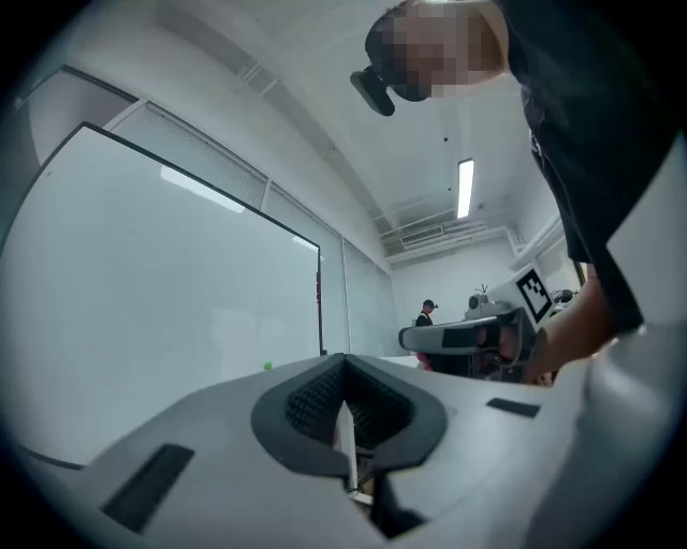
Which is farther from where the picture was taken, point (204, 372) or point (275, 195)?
point (275, 195)

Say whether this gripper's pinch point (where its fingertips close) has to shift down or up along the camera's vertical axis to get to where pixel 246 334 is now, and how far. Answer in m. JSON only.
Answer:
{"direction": "down", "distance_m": 0.149}

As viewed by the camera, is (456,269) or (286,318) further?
(456,269)

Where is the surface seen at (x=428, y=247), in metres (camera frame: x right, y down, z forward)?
(1.889, -0.612, 3.326)

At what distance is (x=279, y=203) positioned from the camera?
1.260 metres

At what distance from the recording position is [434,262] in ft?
11.884

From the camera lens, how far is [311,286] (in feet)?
2.684

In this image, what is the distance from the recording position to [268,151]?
46.68 inches

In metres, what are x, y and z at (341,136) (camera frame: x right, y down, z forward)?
(-0.022, -1.716, 1.651)

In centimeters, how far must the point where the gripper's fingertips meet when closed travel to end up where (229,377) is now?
53.3

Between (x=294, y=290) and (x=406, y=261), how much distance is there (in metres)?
3.734

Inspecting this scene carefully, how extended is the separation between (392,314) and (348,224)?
6.957 feet

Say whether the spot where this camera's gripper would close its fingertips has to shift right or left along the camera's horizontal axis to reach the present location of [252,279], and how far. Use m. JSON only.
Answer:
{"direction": "left", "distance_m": 0.345}

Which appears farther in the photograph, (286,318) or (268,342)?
(286,318)

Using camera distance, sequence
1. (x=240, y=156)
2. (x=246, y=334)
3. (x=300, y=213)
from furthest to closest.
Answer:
1. (x=300, y=213)
2. (x=240, y=156)
3. (x=246, y=334)

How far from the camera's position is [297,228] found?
1401mm

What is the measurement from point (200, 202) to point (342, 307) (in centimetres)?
154.6

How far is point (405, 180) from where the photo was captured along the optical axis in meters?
2.467

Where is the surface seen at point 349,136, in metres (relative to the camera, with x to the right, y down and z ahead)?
(0.075, -1.794, 1.725)

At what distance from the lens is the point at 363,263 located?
2533 mm

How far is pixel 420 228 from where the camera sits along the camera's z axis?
10.910 feet

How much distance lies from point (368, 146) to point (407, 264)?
9.279 ft

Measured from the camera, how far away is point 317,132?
1.716 metres

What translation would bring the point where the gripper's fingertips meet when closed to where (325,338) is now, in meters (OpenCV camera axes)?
(-0.168, 0.520, 1.283)

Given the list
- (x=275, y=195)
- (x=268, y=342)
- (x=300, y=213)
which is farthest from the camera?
(x=300, y=213)

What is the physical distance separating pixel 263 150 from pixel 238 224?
112.3 centimetres

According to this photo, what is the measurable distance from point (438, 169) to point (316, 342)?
3055 millimetres
